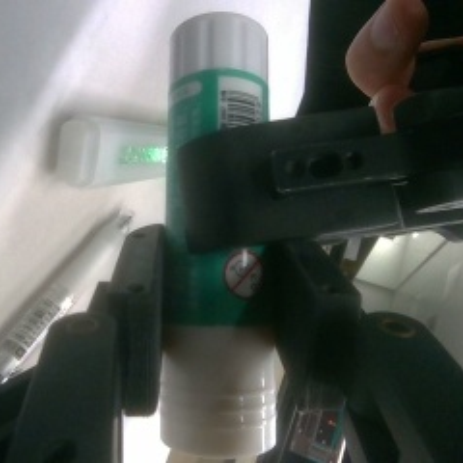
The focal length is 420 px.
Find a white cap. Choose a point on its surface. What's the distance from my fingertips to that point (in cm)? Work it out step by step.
Where the fingertips would meet: at (211, 256), depth ≈ 11.2 cm
White cap: at (220, 39), depth ≈ 8.1 cm
Ahead = object depth - fingertip depth = 8.1 - 11.2 = -3.1 cm
Right of the fingertips ≈ -0.1 cm
Down from the fingertips ≈ -4.4 cm
Total distance = √(ahead² + right² + down²) = √((-3.1)² + (-0.1)² + (-4.4)²) = 5.4 cm
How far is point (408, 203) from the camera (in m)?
0.076
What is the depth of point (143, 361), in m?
0.068
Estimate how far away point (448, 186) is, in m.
0.066
